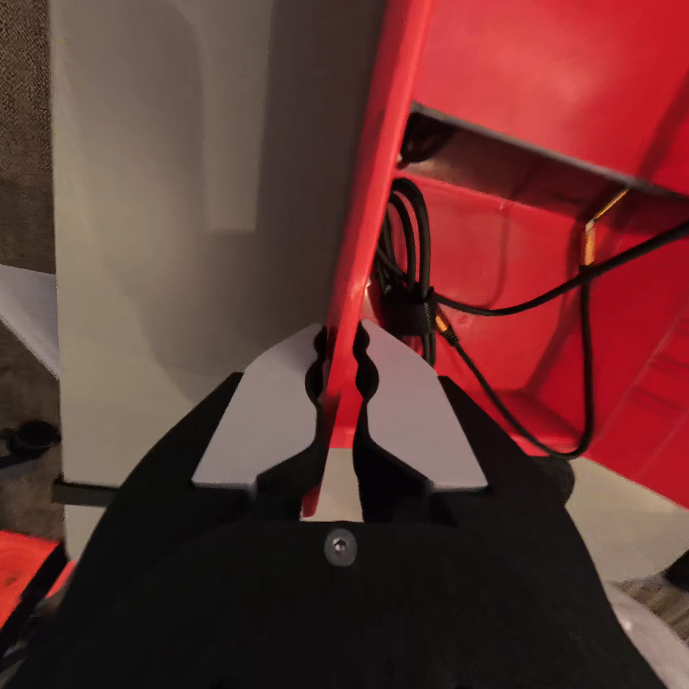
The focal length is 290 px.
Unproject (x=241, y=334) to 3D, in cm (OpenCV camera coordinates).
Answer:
(-6.5, -0.6, 18.2)

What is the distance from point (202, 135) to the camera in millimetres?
140

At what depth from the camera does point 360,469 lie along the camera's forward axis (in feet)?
0.342

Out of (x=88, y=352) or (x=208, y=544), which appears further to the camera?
(x=88, y=352)

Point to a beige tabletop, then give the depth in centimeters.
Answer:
(168, 186), 14.5 centimeters

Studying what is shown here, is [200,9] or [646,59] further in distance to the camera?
[646,59]

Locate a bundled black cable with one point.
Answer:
[408,314]

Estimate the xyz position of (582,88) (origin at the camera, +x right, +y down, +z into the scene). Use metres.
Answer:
(0.127, -0.136, 0.154)

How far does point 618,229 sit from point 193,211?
0.261 m

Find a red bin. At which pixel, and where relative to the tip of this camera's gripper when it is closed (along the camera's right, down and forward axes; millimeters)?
(540, 74), offset (102, -129, 4)

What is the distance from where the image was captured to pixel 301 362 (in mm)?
99

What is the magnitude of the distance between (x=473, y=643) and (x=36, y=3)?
1136 mm

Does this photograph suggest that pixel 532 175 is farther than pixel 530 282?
No

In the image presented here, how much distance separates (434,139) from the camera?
13.3 cm

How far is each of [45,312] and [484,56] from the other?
0.488m

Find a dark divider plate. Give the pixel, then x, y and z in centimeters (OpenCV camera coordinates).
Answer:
(522,149), at (8.0, -8.8, 13.0)

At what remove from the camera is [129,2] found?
0.118 metres

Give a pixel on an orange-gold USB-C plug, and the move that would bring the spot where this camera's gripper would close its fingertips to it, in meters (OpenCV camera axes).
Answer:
[589,242], offset (0.160, -0.058, 0.043)

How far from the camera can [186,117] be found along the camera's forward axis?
5.35 inches

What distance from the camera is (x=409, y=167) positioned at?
6.03 inches

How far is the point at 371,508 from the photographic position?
0.785ft

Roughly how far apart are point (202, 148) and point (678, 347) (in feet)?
0.933
